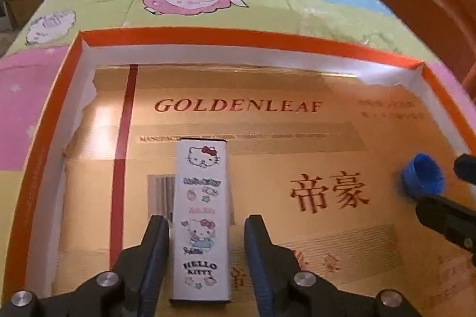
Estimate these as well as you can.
Checking: how far is the white Hello Kitty box at (203, 219) from my camera right now?
Approximately 121 mm.
Measure the straight-line distance from the white Hello Kitty box at (203, 219) to the orange-rimmed tray at (249, 40).
Approximately 133 mm.
gripper aperture needed for the white Hello Kitty box at (203, 219)?
Approximately 24 mm.
